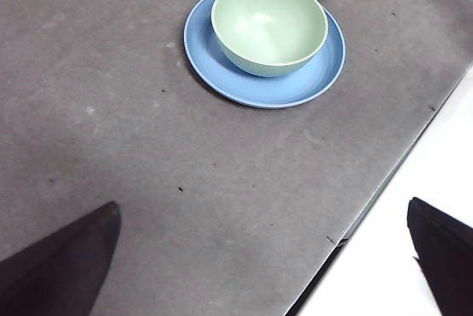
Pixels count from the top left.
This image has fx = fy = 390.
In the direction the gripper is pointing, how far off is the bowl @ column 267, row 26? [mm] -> 419mm.
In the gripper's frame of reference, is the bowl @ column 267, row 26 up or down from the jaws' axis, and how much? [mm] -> 4mm up.
